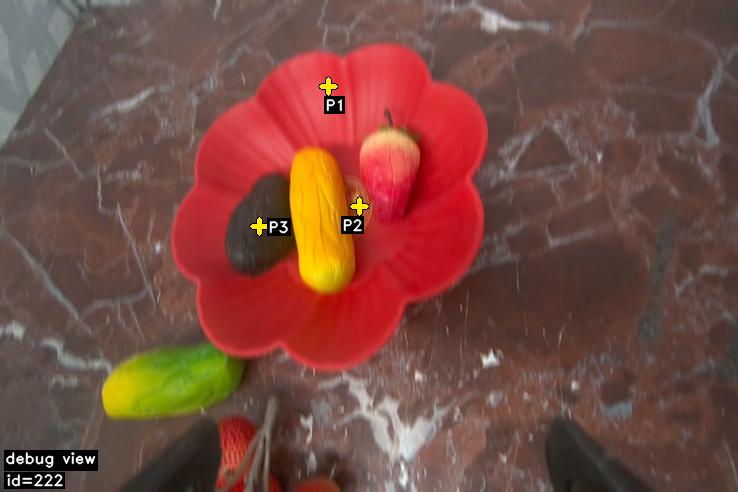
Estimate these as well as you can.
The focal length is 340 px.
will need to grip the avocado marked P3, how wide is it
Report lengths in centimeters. Just about 4.8cm.
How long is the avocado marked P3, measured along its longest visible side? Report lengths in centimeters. Estimated 7.2cm.
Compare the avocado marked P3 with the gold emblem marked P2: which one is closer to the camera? The avocado is nearer the lens.
